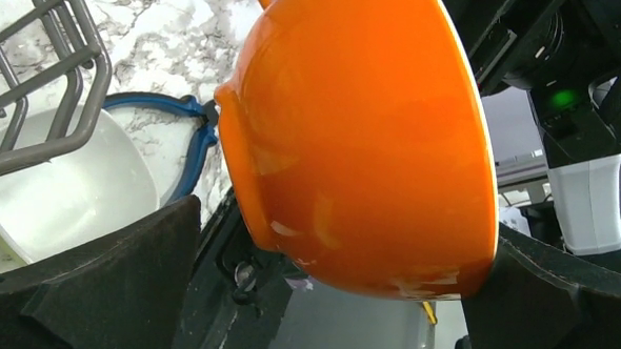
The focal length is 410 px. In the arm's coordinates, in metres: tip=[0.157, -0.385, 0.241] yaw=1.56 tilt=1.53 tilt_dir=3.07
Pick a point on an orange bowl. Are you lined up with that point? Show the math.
Orange bowl: at (354, 136)
Going straight down, the gripper lands: left of the image
Gap right in the image ≈ -0.049 m (measured parallel to the ground, though from here the point appears right of the landing spot)
Gap up in the image ≈ -0.018 m
Image right, in the arm's axes = (cos(yaw), sin(yaw)) = (cos(1.56), sin(1.56)) = (0.011, 1.000)
Image up, in the arm's axes = (-sin(yaw), cos(yaw)) = (-1.000, 0.011)
Move = gap right × image right + gap up × image up = -0.049 × (0.011, 1.000) + (-0.018) × (-1.000, 0.011) = (0.017, -0.049) m
New position = tip + move = (0.157, -0.385) + (0.017, -0.049) = (0.174, -0.434) m
Length of the move = √(0.017² + (-0.049)²) = 0.052 m
Lined up (within 0.02 m)? 0.052 ≥ 0.02, so no
